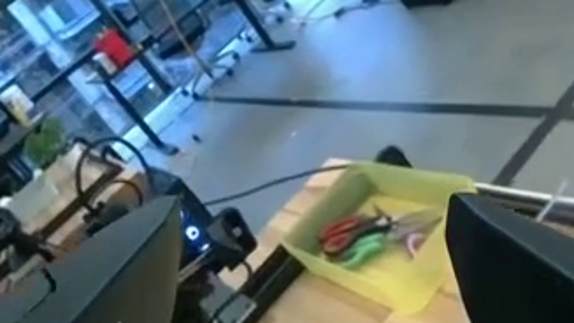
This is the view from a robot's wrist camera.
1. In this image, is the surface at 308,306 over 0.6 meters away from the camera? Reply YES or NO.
YES.
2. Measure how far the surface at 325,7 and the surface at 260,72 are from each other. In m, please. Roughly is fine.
0.8 meters.
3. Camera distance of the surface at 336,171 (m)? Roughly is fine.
1.1 meters.
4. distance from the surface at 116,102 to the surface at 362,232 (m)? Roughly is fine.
4.1 meters.
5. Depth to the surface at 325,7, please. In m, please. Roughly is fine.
5.0 meters.
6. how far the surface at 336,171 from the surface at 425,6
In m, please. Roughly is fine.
3.1 meters.
